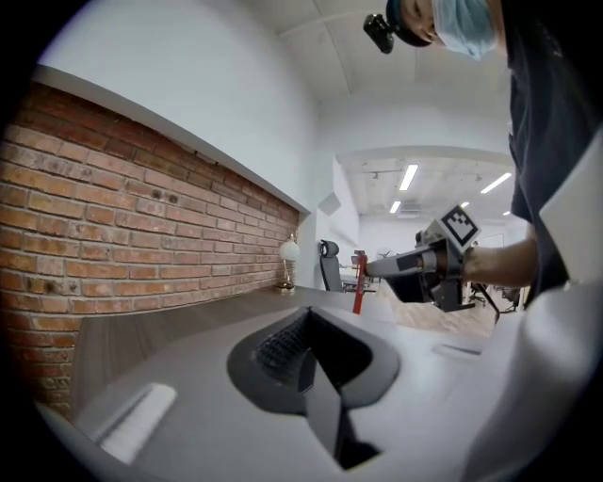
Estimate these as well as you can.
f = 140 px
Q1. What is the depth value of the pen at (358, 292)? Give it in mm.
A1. Estimated at 206 mm.

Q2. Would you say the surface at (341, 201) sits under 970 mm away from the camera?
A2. no

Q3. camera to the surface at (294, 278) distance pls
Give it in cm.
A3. Looks like 131.3 cm.

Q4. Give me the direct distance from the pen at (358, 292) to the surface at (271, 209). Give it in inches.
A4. Looks like 36.0 in.

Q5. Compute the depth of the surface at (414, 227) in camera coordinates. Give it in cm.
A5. The camera is 468.3 cm from the surface at (414, 227).

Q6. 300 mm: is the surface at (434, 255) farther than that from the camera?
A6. no

